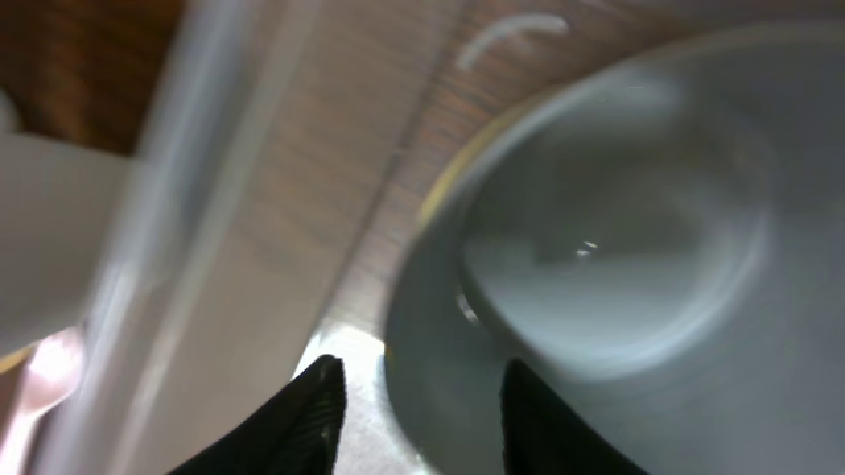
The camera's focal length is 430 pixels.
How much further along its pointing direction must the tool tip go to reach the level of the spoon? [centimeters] ~8 cm
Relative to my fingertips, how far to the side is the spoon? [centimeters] Left 18 cm
